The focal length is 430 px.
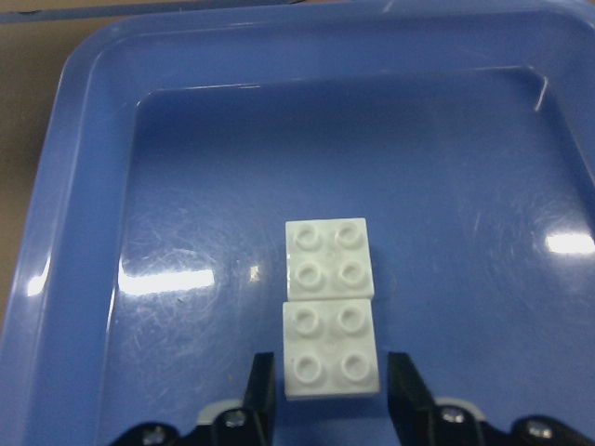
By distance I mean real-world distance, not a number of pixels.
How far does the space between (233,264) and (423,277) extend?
0.081m

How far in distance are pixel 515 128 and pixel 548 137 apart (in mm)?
16

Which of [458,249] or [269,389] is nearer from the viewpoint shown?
[269,389]

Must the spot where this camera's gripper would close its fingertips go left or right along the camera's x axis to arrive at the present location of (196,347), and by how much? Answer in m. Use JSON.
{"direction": "left", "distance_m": 0.053}

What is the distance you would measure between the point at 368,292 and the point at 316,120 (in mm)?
101

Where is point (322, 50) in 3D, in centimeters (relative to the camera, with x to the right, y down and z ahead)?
(1.0, -8.7, 22.1)

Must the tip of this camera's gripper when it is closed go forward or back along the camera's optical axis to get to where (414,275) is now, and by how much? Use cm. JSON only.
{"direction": "forward", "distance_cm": 2.1}

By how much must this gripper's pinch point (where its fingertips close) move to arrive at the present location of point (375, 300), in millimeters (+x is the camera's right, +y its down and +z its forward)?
(19, -27, 17)

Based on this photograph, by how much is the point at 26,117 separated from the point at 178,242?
11.8cm

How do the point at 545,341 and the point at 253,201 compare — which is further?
the point at 253,201

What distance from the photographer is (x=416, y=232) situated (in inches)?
7.49

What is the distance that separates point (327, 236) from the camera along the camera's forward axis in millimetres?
168

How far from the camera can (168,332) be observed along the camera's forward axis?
0.565ft

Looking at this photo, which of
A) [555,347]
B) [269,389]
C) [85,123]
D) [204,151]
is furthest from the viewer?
[204,151]

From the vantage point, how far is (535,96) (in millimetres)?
224

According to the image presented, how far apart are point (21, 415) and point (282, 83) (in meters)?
0.184

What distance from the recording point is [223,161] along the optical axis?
0.210 metres

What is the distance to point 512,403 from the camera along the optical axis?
157 millimetres

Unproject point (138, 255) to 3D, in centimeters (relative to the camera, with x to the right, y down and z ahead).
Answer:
(-7.2, 1.5, 18.8)

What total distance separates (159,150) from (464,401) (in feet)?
0.572

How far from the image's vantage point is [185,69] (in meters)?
0.224

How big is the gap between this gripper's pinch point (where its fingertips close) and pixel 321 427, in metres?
0.016

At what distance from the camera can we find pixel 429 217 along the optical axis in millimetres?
193

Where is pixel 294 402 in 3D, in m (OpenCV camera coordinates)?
(-0.003, 0.068, 0.160)

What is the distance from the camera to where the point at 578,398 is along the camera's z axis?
0.158m

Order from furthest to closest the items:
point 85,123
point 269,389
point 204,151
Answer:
point 204,151
point 85,123
point 269,389

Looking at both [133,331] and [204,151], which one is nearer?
[133,331]
